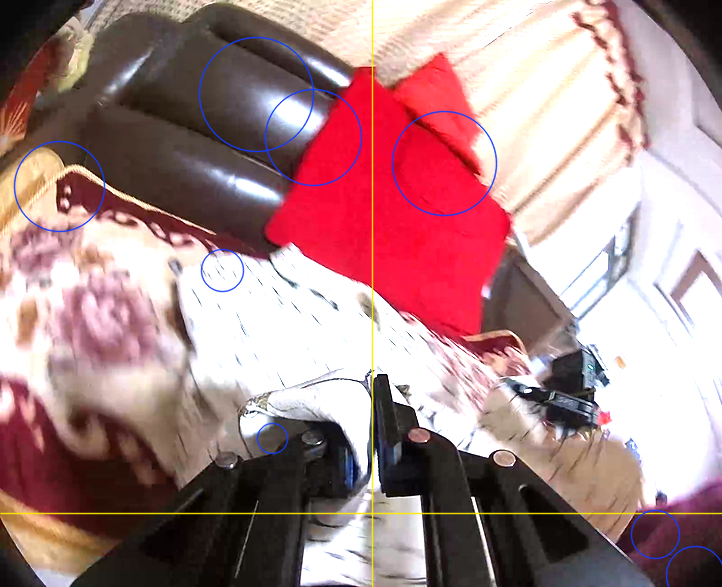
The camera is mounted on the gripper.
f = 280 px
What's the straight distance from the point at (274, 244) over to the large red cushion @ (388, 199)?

Around 31.6 cm, point to point.

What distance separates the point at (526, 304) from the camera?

About 117.6 cm.

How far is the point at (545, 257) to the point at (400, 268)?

It's about 206.6 cm.

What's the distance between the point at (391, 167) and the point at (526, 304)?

Roughly 97.0 cm.

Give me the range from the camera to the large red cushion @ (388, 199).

That's 64.9 cm.

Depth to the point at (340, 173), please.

That's 54.2 cm.

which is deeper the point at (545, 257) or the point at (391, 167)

The point at (545, 257) is further away.

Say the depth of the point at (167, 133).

Close to 34.1 cm.

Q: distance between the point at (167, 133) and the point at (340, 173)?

About 37.5 cm apart.

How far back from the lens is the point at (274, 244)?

I'd say 50.1 cm.

